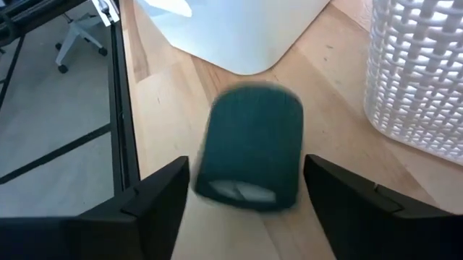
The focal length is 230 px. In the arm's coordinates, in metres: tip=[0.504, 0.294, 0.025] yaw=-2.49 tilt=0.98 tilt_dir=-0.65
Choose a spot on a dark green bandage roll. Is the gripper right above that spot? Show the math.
Dark green bandage roll: at (249, 147)
Where the gripper would land: (251, 169)
Offset right in the picture ≈ 0.002 m
Offset up in the picture ≈ 0.006 m
Picture right, in the arm's axes = (cos(yaw), sin(yaw)) = (cos(-2.49), sin(-2.49)) = (-0.795, -0.606)
Picture up, in the arm's axes = (-sin(yaw), cos(yaw)) = (0.606, -0.795)
Move = offset right × picture right + offset up × picture up = 0.002 × (-0.795, -0.606) + 0.006 × (0.606, -0.795) = (0.002, -0.006) m
Goal = tip + move = (0.504, 0.294) + (0.002, -0.006) = (0.506, 0.288) m
Length of the move = √(0.002² + (-0.006)²) = 0.006 m
Lined up (within 0.02 m)? 0.006 < 0.02, so yes
